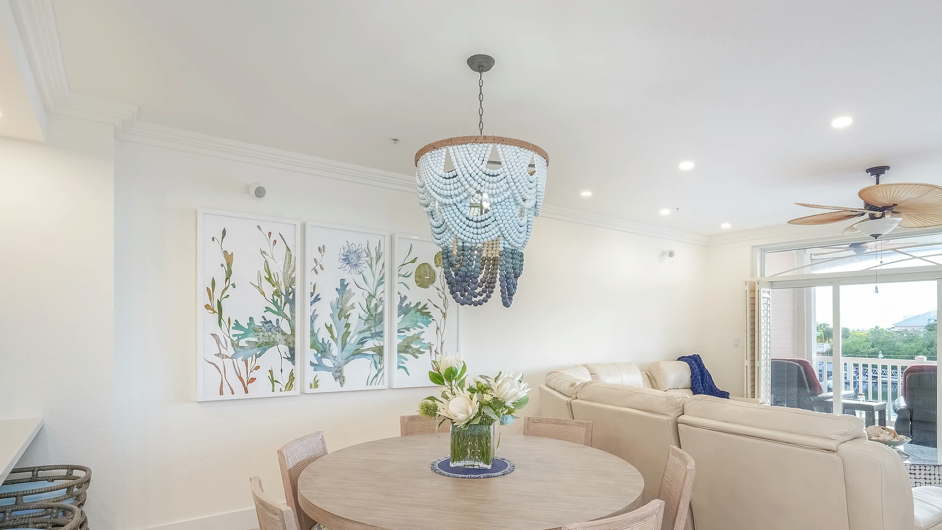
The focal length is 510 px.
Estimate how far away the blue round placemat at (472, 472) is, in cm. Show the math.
Edge pixels: (430, 467), (514, 468)
Physical size: about 35.4 cm
Apparent size = sqrt((514 - 430)^2 + (468 - 467)^2) = 84 px
Depth = focal length * physical size / apparent size = 510 * 35.4 / 84 = 214.9 cm
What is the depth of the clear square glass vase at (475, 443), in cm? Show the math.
Edge pixels: (450, 445), (495, 445)
Physical size: about 18.6 cm
Apparent size = 495 - 450 = 45 px
Depth = focal length * physical size / apparent size = 510 * 18.6 / 45 = 210.8 cm
